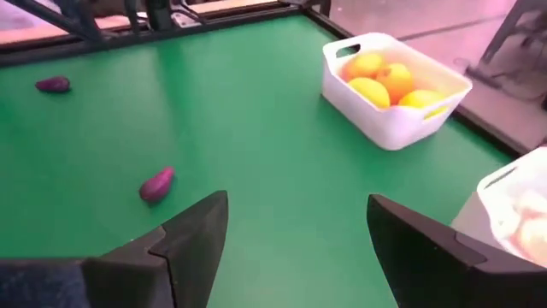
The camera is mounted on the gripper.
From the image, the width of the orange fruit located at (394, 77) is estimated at 1.7 inches.
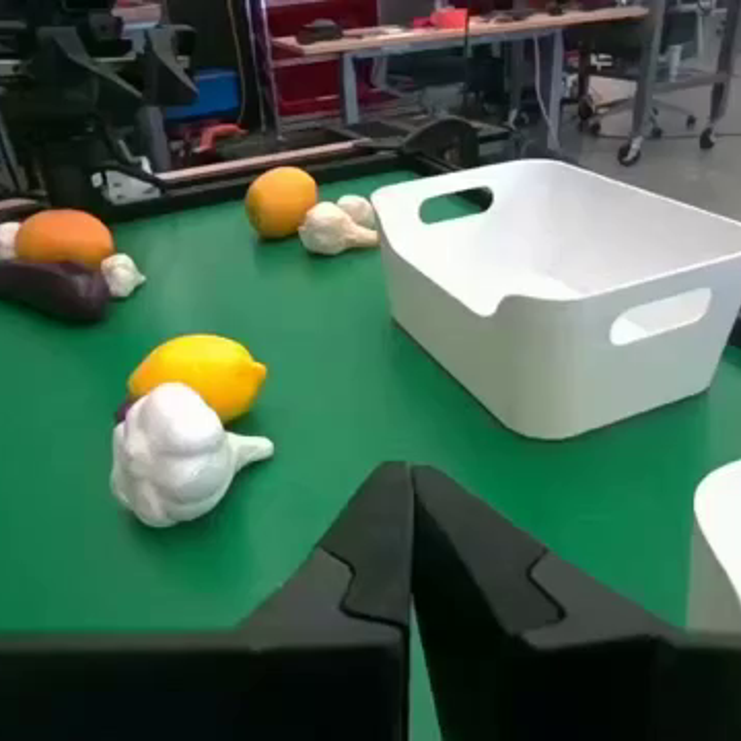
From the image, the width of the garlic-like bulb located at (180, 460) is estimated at 2.2 inches.
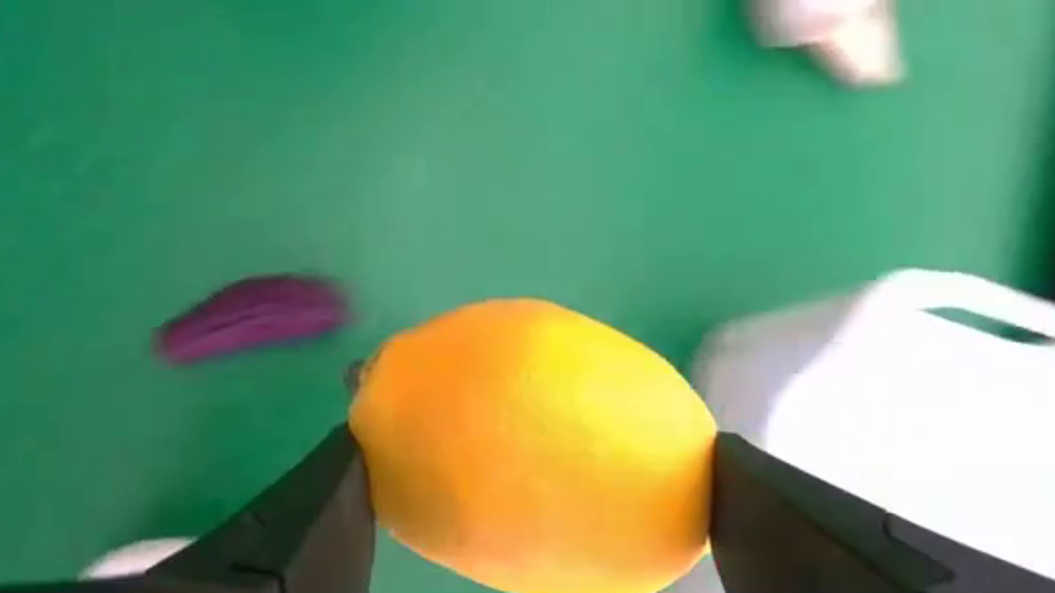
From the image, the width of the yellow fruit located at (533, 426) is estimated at 2.3 inches.
